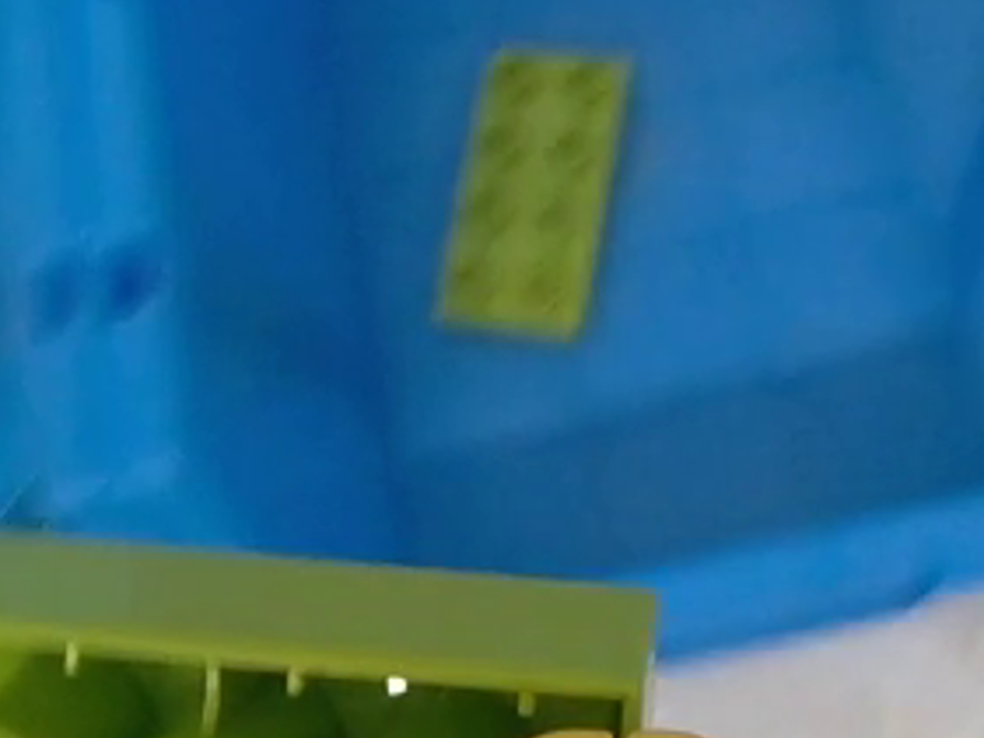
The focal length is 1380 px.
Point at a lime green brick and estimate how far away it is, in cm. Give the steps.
Location: (537, 190)
Endpoints: (512, 333), (559, 53)
Apparent size = √((559 − 512)² + (333 − 53)²) = 284 px
True size ≈ 6.5 cm
Distance from the camera = focal length × true size ÷ apparent size = 1380 × 6.5 ÷ 284 = 31.6 cm
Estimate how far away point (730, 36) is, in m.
0.316
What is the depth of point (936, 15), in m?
0.253
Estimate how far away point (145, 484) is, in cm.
19.1
